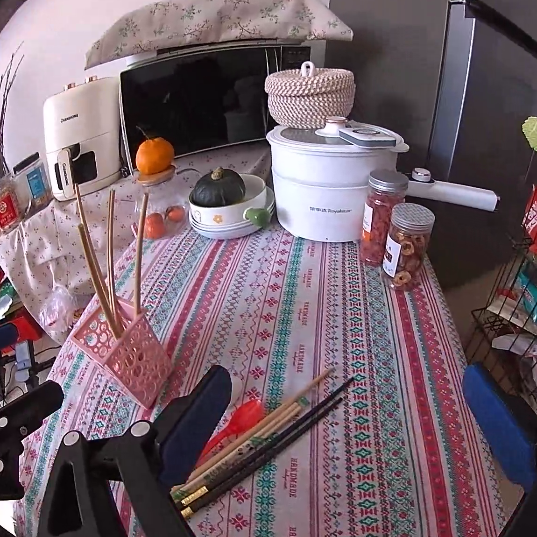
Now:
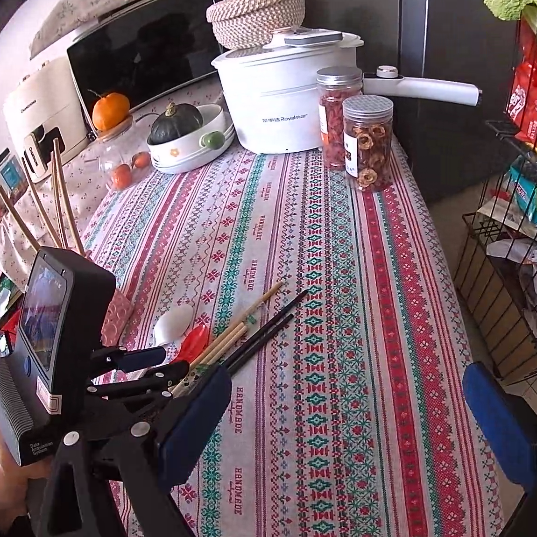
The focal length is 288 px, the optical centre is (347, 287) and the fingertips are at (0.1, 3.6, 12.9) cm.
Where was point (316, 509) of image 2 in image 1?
out of view
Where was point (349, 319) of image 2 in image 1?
[390, 404]
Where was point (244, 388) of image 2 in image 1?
[298, 458]
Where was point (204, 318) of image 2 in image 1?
[254, 392]
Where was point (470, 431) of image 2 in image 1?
[487, 488]
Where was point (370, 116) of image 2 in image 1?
[416, 228]
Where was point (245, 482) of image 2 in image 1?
out of view
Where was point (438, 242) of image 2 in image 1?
[459, 340]
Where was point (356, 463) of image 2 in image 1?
[399, 519]
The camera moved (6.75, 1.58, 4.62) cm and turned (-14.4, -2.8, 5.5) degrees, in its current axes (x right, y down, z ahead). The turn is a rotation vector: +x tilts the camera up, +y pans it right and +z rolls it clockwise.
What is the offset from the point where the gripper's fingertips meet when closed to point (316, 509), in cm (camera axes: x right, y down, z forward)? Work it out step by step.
Same point in image 1: out of view, so can't triangulate
Estimated depth ≈ 16.5 cm
Right of the camera ≈ -2.3 cm
Down from the camera ≈ 16.4 cm
From the fingertips = (right, down, depth) - fingertips = (-2.3, 16.4, 16.5) - (0.1, 3.6, 12.9) = (-2.4, 12.8, 3.6) cm
Between the fingers? no
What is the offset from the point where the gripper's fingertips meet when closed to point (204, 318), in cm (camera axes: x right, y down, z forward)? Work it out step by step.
Same point in image 1: (254, 392)
Lens distortion: too large to triangulate
Estimated depth ≈ 26.7 cm
Right of the camera ≈ -14.6 cm
Down from the camera ≈ 3.2 cm
From the fingertips = (right, down, depth) - fingertips = (-14.6, 3.2, 26.7) - (0.1, 3.6, 12.9) = (-14.7, -0.4, 13.8) cm
Between the fingers? no
